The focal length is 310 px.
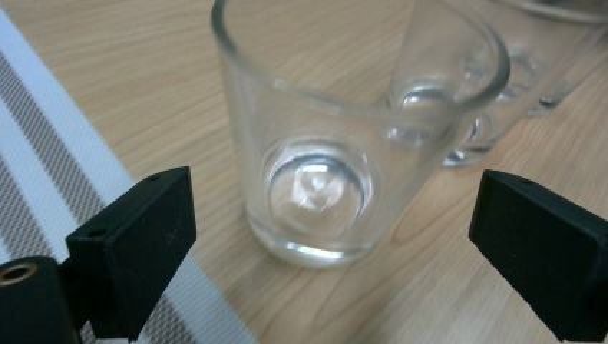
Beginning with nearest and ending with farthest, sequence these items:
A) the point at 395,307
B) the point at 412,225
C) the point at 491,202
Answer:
1. the point at 491,202
2. the point at 395,307
3. the point at 412,225

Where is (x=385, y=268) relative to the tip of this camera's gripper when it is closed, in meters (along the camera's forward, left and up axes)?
(0.014, -0.024, -0.032)

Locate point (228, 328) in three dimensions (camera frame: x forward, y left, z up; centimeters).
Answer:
(10.8, 2.6, -5.5)

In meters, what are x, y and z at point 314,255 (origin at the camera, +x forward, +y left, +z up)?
(0.121, -0.004, -0.032)

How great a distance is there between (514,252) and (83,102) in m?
0.202

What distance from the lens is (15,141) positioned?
0.146 meters

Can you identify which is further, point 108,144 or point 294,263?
point 108,144

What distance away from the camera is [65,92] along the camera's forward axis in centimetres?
16.9

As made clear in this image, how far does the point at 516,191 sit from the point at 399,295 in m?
0.065

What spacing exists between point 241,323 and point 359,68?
17.1 centimetres

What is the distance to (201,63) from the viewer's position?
7.79 inches

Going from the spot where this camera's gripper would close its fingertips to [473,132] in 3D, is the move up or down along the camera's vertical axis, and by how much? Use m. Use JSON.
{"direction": "up", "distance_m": 0.028}

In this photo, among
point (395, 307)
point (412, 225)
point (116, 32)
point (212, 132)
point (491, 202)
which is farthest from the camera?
point (116, 32)

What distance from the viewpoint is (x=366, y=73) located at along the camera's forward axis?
0.685ft

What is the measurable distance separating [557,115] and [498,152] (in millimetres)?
68

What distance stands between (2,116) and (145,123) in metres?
0.068

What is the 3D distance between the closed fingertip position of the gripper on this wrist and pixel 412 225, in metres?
0.051

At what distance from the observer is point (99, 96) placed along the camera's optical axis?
0.559 ft

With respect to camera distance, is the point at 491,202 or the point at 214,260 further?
the point at 214,260

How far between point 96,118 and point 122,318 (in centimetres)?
13.5

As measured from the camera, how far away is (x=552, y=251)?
2.66 inches

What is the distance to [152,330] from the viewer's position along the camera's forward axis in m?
0.105

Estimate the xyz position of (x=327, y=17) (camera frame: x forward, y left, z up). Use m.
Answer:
(0.247, -0.019, 0.123)

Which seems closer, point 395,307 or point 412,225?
point 395,307

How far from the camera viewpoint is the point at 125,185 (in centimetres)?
13.8

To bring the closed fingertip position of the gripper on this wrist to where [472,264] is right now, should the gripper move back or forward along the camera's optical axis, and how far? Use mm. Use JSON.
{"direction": "forward", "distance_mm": 20}

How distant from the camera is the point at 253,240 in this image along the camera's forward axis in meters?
0.130
